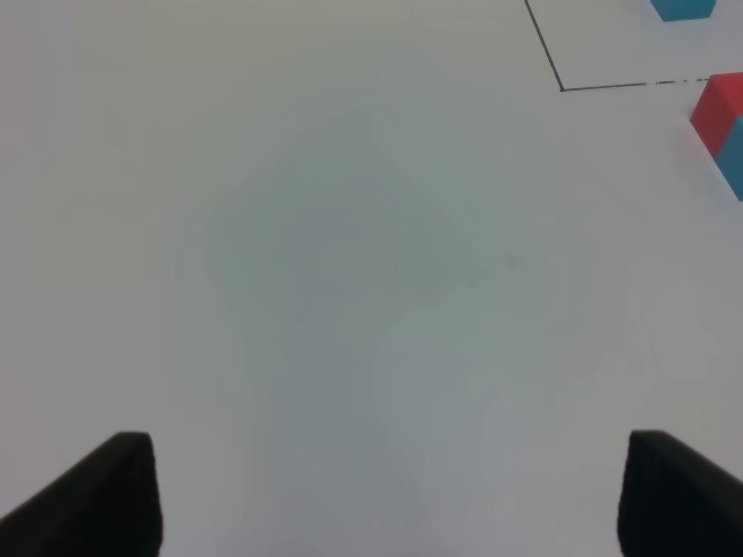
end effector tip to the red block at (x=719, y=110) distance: 0.43 m
